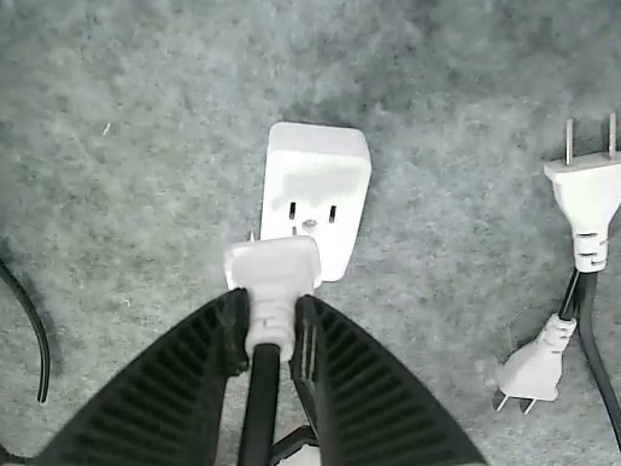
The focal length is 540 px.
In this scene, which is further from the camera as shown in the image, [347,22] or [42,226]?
[42,226]

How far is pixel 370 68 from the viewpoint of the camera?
160 mm

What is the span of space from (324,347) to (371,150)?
8.1 centimetres

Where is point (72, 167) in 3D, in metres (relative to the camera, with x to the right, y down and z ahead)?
(-0.078, -0.022, 0.179)

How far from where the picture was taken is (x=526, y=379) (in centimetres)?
21.9

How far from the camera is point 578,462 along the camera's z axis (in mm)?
266

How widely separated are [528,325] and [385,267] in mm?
65

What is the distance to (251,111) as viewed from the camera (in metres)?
0.168

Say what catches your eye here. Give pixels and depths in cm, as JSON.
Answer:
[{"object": "white plug", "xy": [273, 267], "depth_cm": 14.3}, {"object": "outlet socket", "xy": [318, 182], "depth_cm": 15.9}]

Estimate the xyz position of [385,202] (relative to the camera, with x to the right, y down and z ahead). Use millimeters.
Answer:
(26, -11, 185)

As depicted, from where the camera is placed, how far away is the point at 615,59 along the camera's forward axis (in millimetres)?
158

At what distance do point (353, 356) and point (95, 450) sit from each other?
0.163 feet

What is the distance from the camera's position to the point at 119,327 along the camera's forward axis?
218 mm

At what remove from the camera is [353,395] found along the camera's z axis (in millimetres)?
99

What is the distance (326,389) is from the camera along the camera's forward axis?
0.335 ft

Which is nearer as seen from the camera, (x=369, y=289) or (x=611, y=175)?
(x=611, y=175)

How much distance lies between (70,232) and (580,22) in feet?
0.576

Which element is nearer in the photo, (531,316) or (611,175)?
(611,175)
